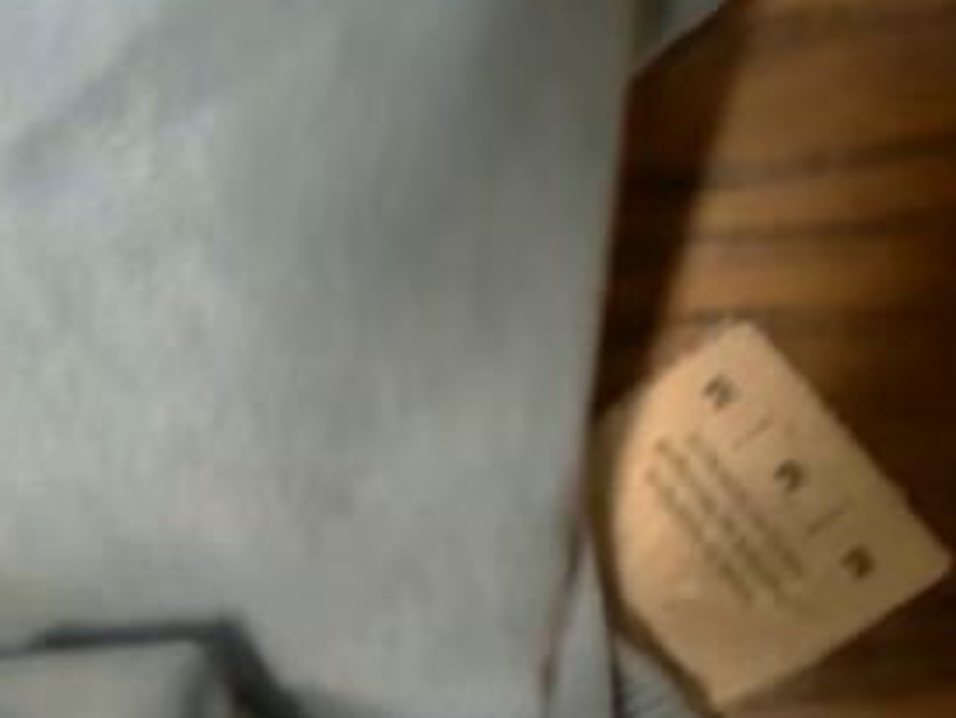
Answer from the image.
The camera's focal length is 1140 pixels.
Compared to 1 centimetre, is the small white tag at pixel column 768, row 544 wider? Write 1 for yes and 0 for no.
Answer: 1
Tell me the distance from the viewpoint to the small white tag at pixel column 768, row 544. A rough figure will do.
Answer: Depth: 0.09 metres.
